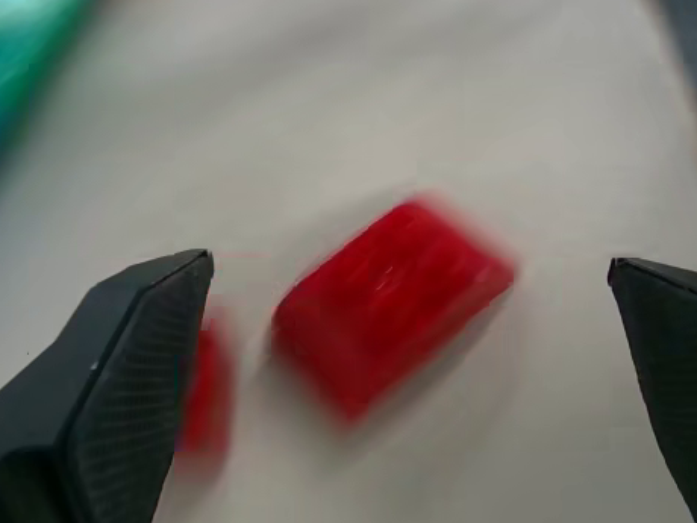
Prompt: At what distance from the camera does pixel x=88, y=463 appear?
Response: 6.1 centimeters

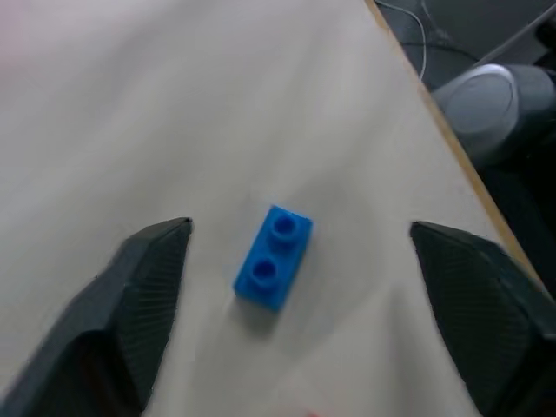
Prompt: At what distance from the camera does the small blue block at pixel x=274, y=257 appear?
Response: 11.5 centimeters

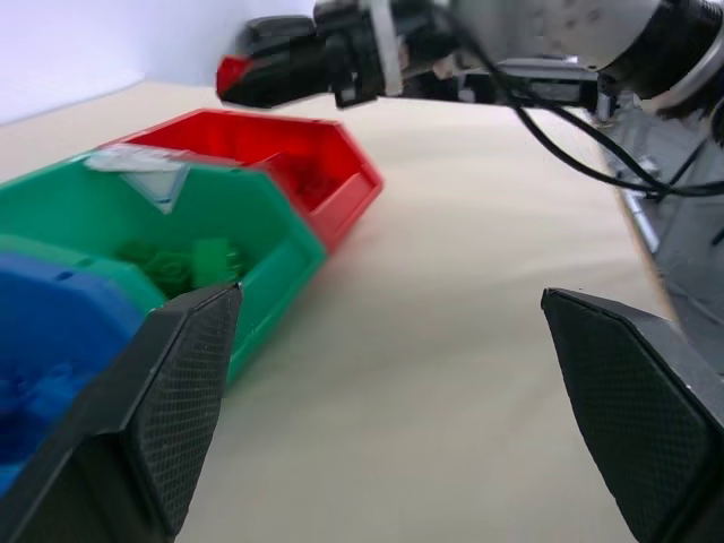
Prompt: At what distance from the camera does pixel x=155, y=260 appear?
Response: 27.5 centimeters

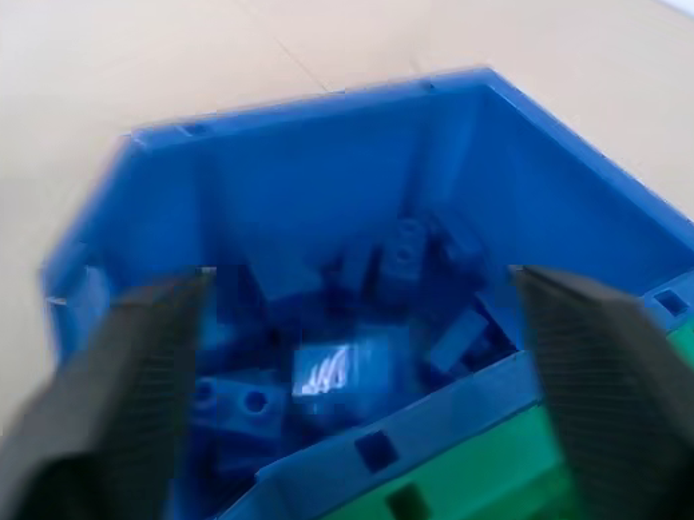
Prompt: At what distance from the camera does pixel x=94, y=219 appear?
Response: 16.2 centimeters

